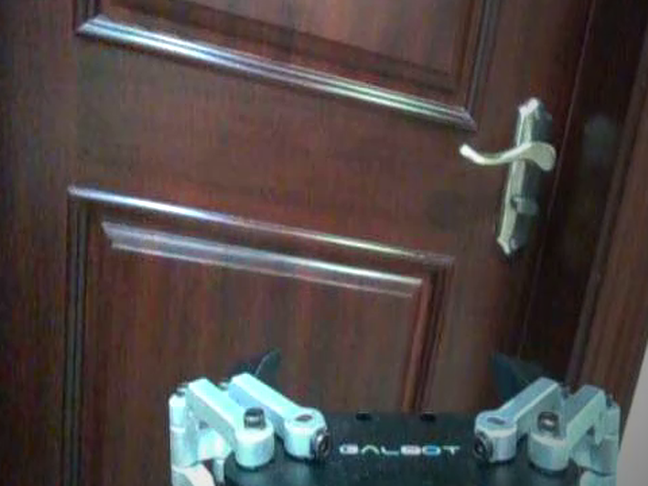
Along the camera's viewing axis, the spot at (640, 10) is 17 inches out.
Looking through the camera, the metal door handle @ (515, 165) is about 21 inches away.
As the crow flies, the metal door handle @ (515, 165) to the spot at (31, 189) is 23 inches.
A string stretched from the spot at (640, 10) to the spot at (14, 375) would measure 31 inches.
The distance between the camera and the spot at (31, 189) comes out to 21 inches.
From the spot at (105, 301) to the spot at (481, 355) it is 19 inches.
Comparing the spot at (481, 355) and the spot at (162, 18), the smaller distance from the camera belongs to the spot at (162, 18).
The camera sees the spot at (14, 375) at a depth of 23 inches.
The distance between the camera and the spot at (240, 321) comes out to 23 inches.
